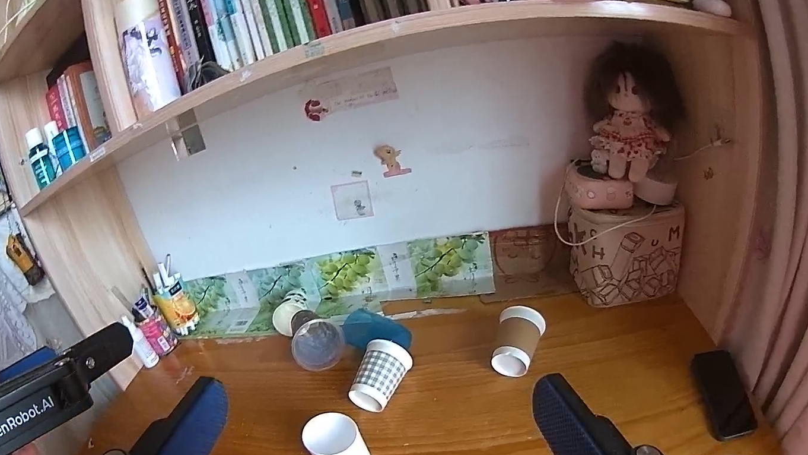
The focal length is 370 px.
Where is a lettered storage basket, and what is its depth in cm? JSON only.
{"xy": [631, 263], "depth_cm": 49.2}
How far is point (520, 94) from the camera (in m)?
0.52
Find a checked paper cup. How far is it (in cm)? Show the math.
Position in the image: (384, 365)
Edge pixels: (363, 409), (395, 343)
Span in pixels = √((395 − 363)² + (409 − 343)²) = 73 px
True span ≈ 10.3 cm
Depth = focal length × true span ÷ span in pixels = 370 × 10.3 ÷ 73 = 52.2 cm
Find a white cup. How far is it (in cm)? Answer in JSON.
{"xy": [331, 438], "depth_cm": 36.9}
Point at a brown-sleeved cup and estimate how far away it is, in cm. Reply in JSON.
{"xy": [522, 325], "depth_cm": 47.9}
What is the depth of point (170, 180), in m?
0.69
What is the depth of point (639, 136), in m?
0.41
